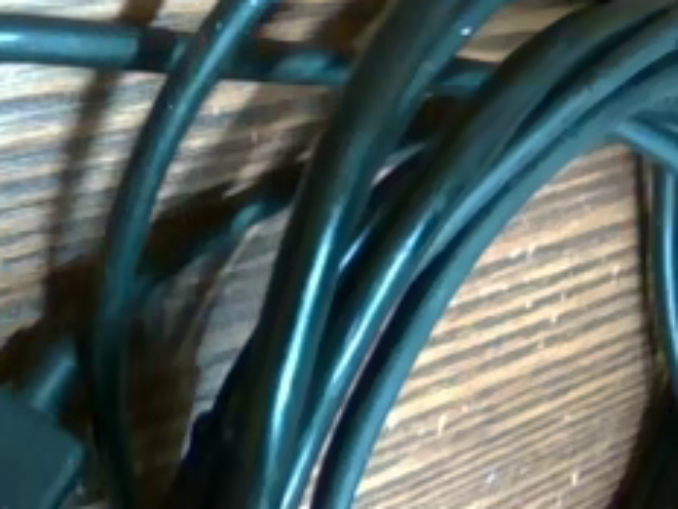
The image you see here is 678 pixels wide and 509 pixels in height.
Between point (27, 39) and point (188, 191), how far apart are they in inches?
0.94

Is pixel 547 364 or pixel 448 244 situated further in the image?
pixel 547 364

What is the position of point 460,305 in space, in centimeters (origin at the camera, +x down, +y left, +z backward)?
(0.7, -1.6, -12.9)

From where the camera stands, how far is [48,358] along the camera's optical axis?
90 mm

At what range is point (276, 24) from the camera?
0.318ft

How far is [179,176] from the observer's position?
0.315 feet

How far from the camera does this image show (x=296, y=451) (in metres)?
0.085

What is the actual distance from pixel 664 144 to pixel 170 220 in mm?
64

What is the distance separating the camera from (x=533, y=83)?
9.9 centimetres

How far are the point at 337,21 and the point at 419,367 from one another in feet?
0.160

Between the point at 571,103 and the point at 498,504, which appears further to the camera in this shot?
the point at 498,504

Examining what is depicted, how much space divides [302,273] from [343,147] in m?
0.012

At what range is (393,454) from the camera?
13.1cm

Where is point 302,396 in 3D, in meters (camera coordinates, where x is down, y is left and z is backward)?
(0.013, 0.003, -0.085)

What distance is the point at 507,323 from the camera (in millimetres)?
137

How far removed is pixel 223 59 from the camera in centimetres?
8.9

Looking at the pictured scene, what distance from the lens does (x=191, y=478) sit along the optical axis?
0.330 feet

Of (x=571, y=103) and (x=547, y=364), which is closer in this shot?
(x=571, y=103)

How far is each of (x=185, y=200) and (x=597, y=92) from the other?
0.145 feet

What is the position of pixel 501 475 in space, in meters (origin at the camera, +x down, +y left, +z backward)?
(0.034, -0.025, -0.149)

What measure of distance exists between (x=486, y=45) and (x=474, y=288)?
3.3 centimetres
